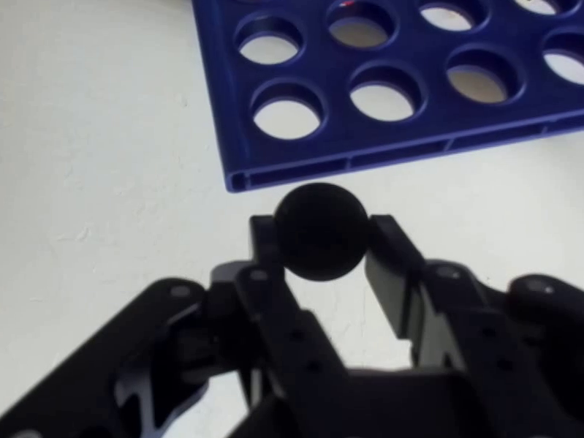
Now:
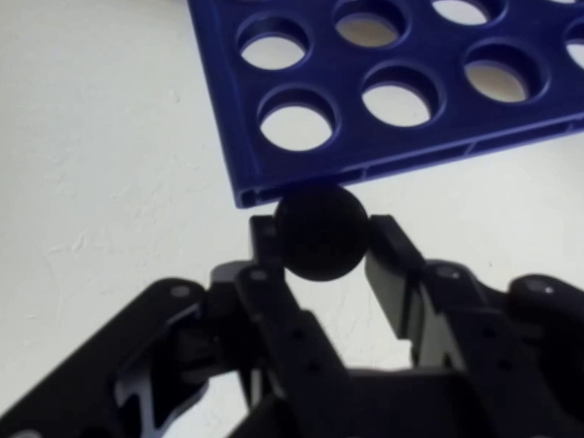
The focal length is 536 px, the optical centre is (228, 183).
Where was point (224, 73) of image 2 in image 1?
[221, 64]
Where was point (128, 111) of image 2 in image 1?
[136, 111]
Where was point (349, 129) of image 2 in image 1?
[335, 121]
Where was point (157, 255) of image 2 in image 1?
[159, 249]
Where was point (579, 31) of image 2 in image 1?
[558, 41]
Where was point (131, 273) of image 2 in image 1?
[132, 265]
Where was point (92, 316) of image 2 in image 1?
[92, 304]
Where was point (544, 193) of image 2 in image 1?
[547, 214]
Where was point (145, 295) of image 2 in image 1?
on the gripper
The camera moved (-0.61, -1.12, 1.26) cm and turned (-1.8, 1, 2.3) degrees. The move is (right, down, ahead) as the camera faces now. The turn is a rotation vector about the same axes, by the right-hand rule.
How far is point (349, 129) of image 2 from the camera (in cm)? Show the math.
Match in image 1: (335, 121)
Lens distortion: small
With the camera's turn undone = (335, 121) rotated by (1.8, -1, -2.3) degrees = (323, 100)
Shift in y = 100 - 129 = -29 px
Pixels from centre = 100 - 183 = -83 px
Depth = (focal length * move down - pixels from centre * move ahead) / shift = (536 * (-1.12) - (-83) * 1.26) / (-29) = (-600.32 - (-104.58)) / (-29) = -495.74 / (-29) = 17.1 cm
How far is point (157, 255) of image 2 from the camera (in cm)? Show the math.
Match in image 1: (159, 249)
Lens distortion: small
With the camera's turn undone = (159, 249) rotated by (1.8, -1, -2.3) degrees = (152, 235)
Shift in y = 235 - 255 = -20 px
Pixels from centre = 235 - 183 = 52 px
Depth = (focal length * move down - pixels from centre * move ahead) / shift = (536 * (-1.12) - 52 * 1.26) / (-20) = (-600.32 - 65.52) / (-20) = -665.84 / (-20) = 33.3 cm
